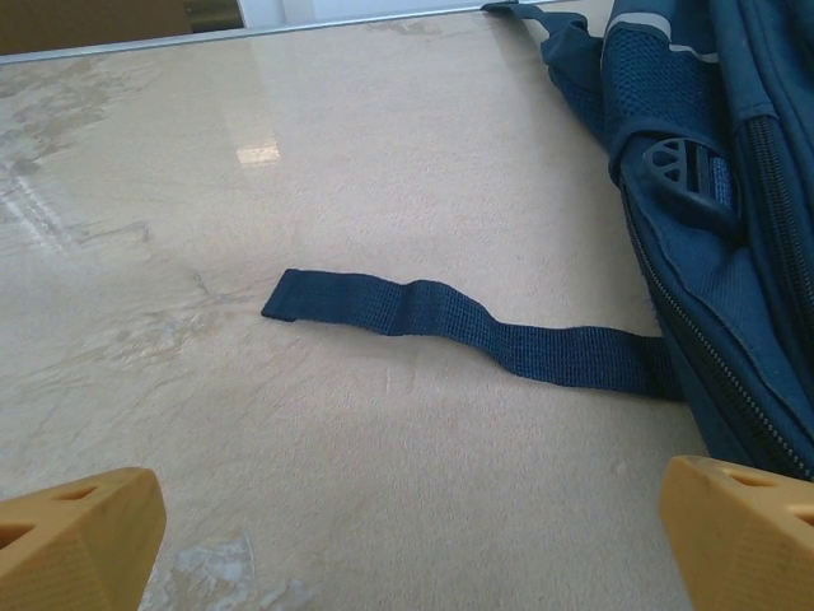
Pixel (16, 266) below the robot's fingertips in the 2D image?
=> No.
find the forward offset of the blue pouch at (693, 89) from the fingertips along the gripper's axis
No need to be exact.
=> Roughly 15 cm.
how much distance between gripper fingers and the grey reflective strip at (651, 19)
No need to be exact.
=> approx 23 cm
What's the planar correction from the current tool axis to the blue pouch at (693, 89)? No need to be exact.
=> Shift 12 cm right and 6 cm up.
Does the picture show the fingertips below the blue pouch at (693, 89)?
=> Yes.
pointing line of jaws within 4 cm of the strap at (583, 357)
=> No.
